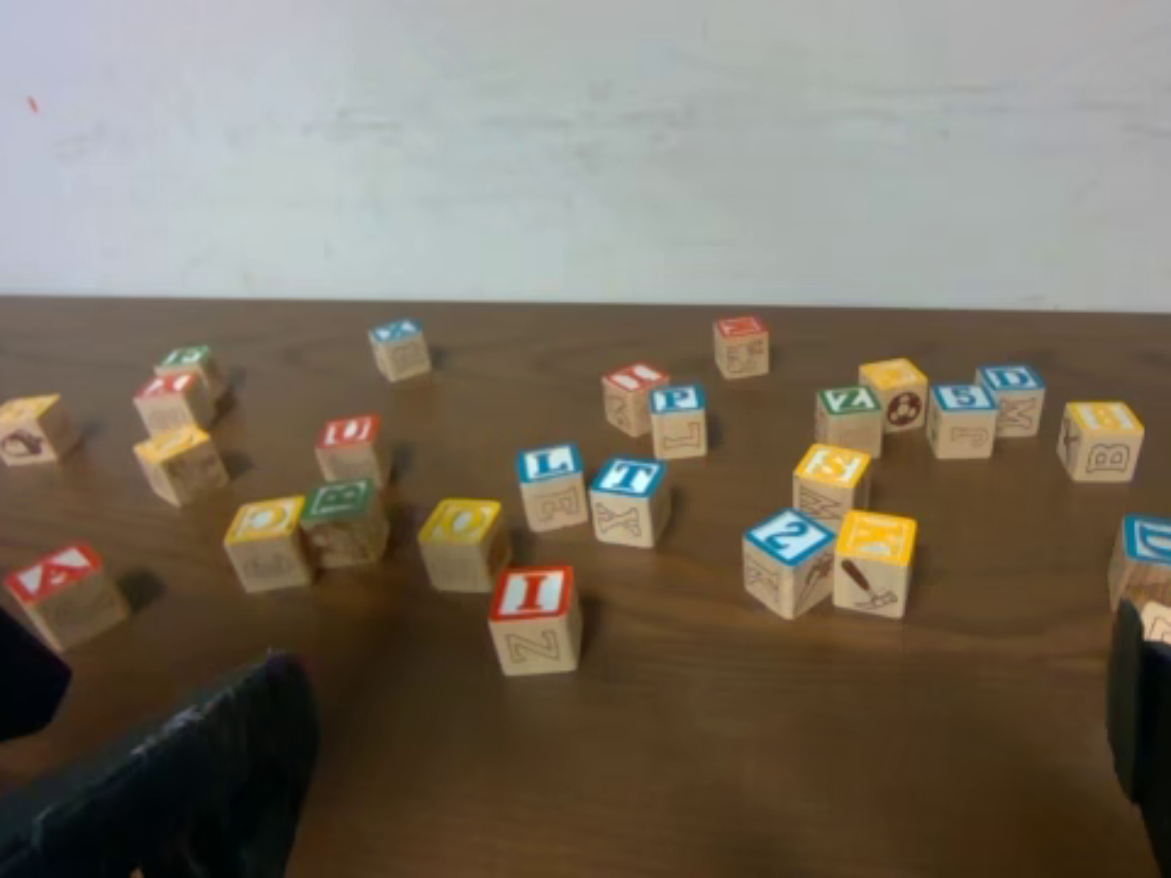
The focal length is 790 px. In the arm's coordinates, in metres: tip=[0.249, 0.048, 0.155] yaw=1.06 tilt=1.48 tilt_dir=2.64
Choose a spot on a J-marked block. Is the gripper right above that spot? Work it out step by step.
J-marked block: pixel (1162, 562)
Going straight down, the gripper lands: below the picture
Gap right in the picture ≈ 0.170 m
Gap up in the picture ≈ 0.184 m
Picture right, in the arm's axes = (cos(yaw), sin(yaw)) = (cos(1.06), sin(1.06)) = (0.489, 0.872)
Picture up, in the arm's axes = (-sin(yaw), cos(yaw)) = (-0.872, 0.489)
Move = gap right × picture right + gap up × picture up = 0.170 × (0.489, 0.872) + 0.184 × (-0.872, 0.489) = (-0.077, 0.238) m
Target = tip + move = (0.249, 0.048) + (-0.077, 0.238) = (0.172, 0.286) m
Length of the move = √((-0.077)² + 0.238²) = 0.250 m
Lined up (within 0.02 m)? 0.250 ≥ 0.02, so no
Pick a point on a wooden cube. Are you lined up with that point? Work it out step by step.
Wooden cube: pixel (533, 620)
Going straight down, the gripper lands: below the picture
Gap right in the picture ≈ -0.078 m
Gap up in the picture ≈ 0.162 m
Picture right, in the arm's axes = (cos(yaw), sin(yaw)) = (cos(1.06), sin(1.06)) = (0.489, 0.872)
Picture up, in the arm's axes = (-sin(yaw), cos(yaw)) = (-0.872, 0.489)
Move = gap right × picture right + gap up × picture up = -0.078 × (0.489, 0.872) + 0.162 × (-0.872, 0.489) = (-0.179, 0.011) m
Target = tip + move = (0.249, 0.048) + (-0.179, 0.011) = (0.070, 0.059) m
Length of the move = √((-0.179)² + 0.011²) = 0.179 m
Lined up (within 0.02 m)? 0.179 ≥ 0.02, so no
